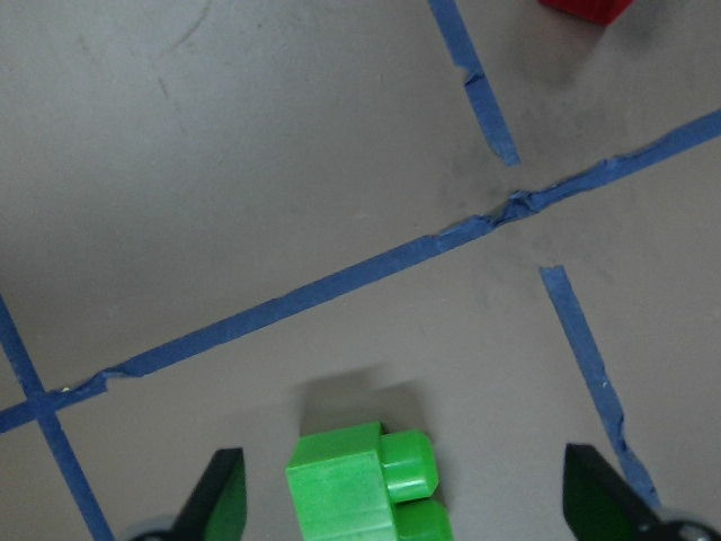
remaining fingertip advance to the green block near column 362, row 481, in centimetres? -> 4.1 cm
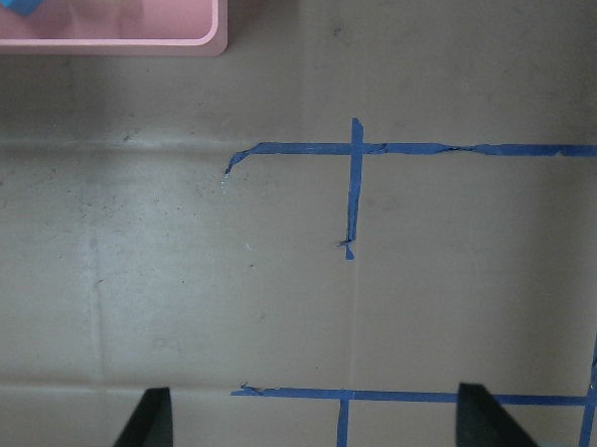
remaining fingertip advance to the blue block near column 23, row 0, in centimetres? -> 24.6 cm
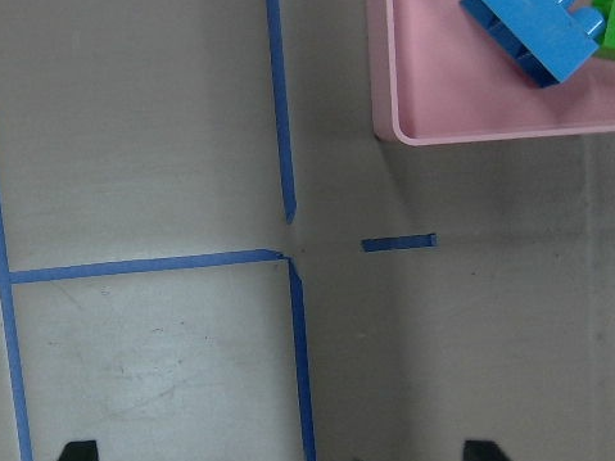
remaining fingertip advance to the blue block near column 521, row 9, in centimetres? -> 29.3 cm
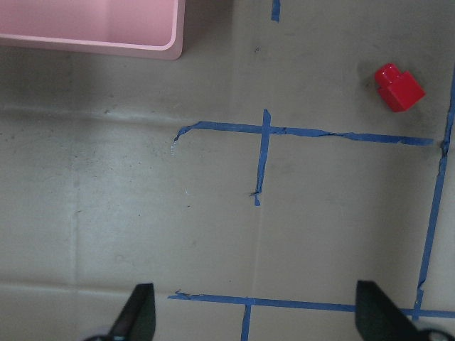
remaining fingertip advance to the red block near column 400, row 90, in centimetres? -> 25.0 cm
